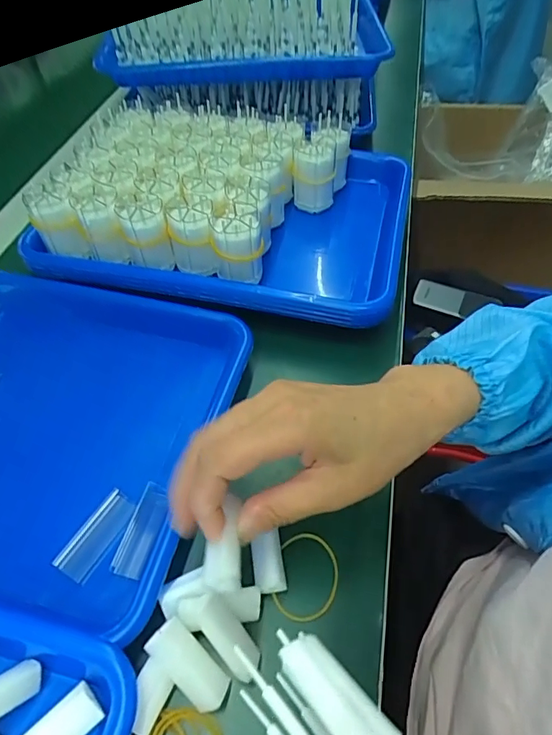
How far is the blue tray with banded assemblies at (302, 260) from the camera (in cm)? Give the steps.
Edge pixels: (24, 233), (397, 289)
Physical span ≈ 35.2 cm
Span in the image = √((397 − 24)² + (289 − 233)²) = 377 px
Focal length ≈ 480 px
Distance = focal length × physical span / span in the image = 480 × 35.2 / 377 = 44.8 cm
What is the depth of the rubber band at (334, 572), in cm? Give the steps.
Edge pixels: (305, 532), (305, 623)
Physical span ≈ 5.4 cm
Span in the image = 623 − 532 = 91 px
Distance = focal length × physical span / span in the image = 480 × 5.4 / 91 = 28.5 cm
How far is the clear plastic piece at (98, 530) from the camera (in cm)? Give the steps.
Edge pixels: (128, 499), (64, 575)
Physical span ≈ 6.1 cm
Span in the image = √((128 − 64)² + (575 − 499)²) = 99 px
Distance = focal length × physical span / span in the image = 480 × 6.1 / 99 = 29.6 cm
